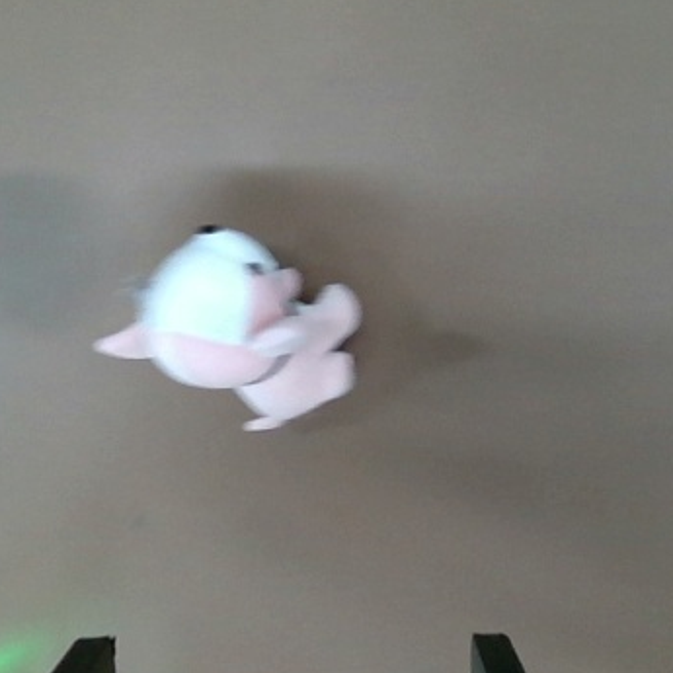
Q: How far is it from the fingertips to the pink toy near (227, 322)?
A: 362 mm
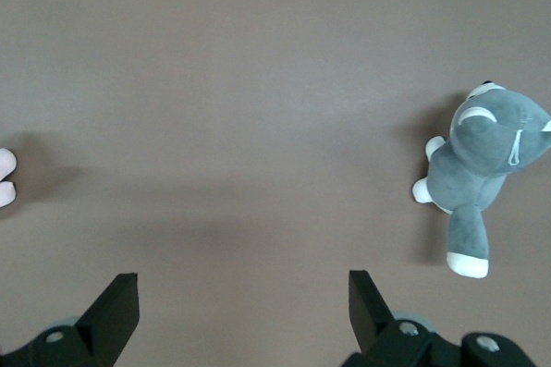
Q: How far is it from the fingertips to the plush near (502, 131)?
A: 419 mm
